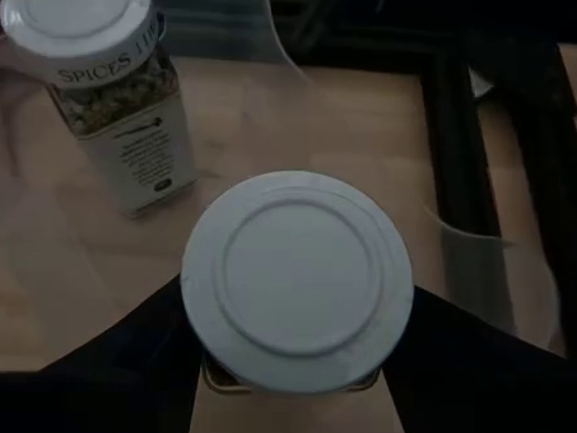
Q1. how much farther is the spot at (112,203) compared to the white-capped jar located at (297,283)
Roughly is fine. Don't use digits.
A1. Thirteen centimetres

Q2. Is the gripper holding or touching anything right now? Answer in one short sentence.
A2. It appears to have a jar with a round white lid between its dark fingers.

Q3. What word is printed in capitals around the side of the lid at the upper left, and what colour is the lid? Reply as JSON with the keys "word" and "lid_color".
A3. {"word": "SPICES", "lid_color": "white"}

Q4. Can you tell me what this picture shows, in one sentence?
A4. A dim close-up view from above shows two white-lidded jars, one of them a spice jar, over a light wooden surface with dark gripper parts around the edges.

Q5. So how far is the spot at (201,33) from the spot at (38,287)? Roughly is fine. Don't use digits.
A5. Eighteen centimetres

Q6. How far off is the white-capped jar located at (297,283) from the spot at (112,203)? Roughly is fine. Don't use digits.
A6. Seventeen centimetres

